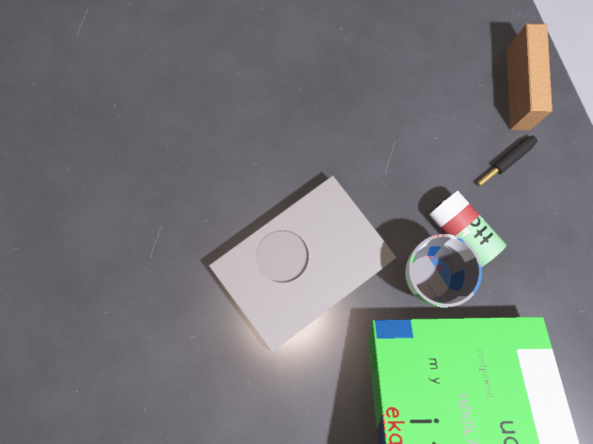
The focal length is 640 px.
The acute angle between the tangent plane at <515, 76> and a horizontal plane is 90 degrees.
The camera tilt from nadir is 10 degrees.
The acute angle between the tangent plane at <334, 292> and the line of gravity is 90 degrees.
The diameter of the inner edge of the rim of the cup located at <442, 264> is 1.6 inches.
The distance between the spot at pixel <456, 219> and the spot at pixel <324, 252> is 3.6 inches.
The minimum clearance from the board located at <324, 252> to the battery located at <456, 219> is 1.5 inches.
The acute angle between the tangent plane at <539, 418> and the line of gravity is 64 degrees.
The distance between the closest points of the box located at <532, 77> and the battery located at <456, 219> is 2.6 inches.
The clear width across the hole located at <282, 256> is 1.4 inches.
